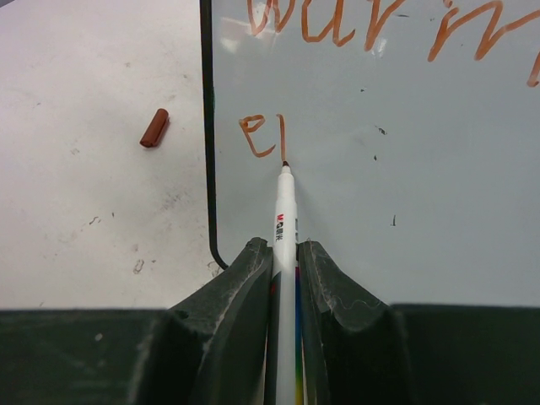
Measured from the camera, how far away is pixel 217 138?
19.6 centimetres

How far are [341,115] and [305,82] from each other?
0.069ft

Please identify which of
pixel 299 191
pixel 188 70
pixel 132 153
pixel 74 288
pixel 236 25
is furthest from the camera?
pixel 188 70

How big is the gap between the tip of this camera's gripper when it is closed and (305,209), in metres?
0.05

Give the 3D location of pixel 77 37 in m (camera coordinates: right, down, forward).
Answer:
(-0.229, -0.197, 0.447)

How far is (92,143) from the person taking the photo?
35.8 centimetres

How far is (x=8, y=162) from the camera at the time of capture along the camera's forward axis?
1.168 ft

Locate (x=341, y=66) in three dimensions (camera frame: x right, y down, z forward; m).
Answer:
(0.030, -0.056, 0.149)

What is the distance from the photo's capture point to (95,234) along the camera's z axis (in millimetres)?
306

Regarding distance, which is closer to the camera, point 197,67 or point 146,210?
point 146,210

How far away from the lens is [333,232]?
7.72 inches

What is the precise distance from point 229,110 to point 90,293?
7.41 inches

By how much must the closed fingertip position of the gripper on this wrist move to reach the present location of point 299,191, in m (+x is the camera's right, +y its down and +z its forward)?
(0.009, -0.024, 0.043)

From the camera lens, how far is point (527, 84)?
4.82 inches

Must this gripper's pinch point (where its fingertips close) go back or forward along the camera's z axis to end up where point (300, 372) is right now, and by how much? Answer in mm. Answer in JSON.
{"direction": "back", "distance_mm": 50}

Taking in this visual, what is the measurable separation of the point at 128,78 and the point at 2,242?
0.20 metres

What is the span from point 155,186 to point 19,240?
11.6 cm

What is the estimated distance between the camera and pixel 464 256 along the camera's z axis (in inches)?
6.66

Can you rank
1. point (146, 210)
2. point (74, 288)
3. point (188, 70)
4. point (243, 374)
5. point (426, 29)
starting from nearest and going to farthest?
point (243, 374), point (426, 29), point (74, 288), point (146, 210), point (188, 70)

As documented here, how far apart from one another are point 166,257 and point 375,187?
18.3 cm

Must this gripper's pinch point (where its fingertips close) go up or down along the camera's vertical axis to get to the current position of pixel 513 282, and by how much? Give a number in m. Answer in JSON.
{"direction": "down", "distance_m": 0.020}

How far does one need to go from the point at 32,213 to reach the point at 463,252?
0.33 meters

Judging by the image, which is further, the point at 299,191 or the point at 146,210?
the point at 146,210

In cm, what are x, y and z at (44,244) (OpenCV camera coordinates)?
(-18.3, 3.4, 30.7)

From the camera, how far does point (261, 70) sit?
0.541ft

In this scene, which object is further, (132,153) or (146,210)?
(132,153)

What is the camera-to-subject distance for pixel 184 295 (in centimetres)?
27.3
